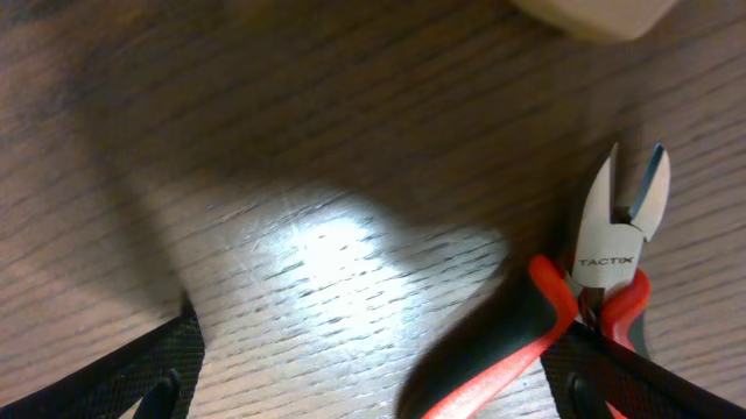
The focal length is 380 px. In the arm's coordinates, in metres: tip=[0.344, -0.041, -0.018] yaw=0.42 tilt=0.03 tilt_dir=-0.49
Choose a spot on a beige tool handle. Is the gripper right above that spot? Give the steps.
Beige tool handle: at (602, 21)
Spot straight below the gripper: (368, 343)
Gap right in the image ≈ 0.029 m
Gap up in the image ≈ 0.073 m
Image right, in the arm's axes = (cos(yaw), sin(yaw)) = (cos(0.42), sin(0.42)) = (0.913, 0.408)
Image up, in the arm's axes = (-sin(yaw), cos(yaw)) = (-0.408, 0.913)
Move = gap right × image right + gap up × image up = 0.029 × (0.913, 0.408) + 0.073 × (-0.408, 0.913) = (-0.003, 0.078) m
New position = tip + move = (0.344, -0.041) + (-0.003, 0.078) = (0.341, 0.037) m
Length of the move = √((-0.003)² + 0.078²) = 0.078 m
Lined up (within 0.02 m)? 0.078 ≥ 0.02, so no
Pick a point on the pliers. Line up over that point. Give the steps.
Pliers: at (591, 284)
Spot straight below the gripper: (368, 343)
Gap right in the image ≈ 0.045 m
Gap up in the image ≈ 0.026 m
Image right, in the arm's axes = (cos(yaw), sin(yaw)) = (cos(0.42), sin(0.42)) = (0.913, 0.408)
Image up, in the arm's axes = (-sin(yaw), cos(yaw)) = (-0.408, 0.913)
Move = gap right × image right + gap up × image up = 0.045 × (0.913, 0.408) + 0.026 × (-0.408, 0.913) = (0.030, 0.042) m
New position = tip + move = (0.344, -0.041) + (0.030, 0.042) = (0.374, 0.001) m
Length of the move = √(0.030² + 0.042²) = 0.052 m
Already lined up (within 0.02 m)? 0.052 ≥ 0.02, so no
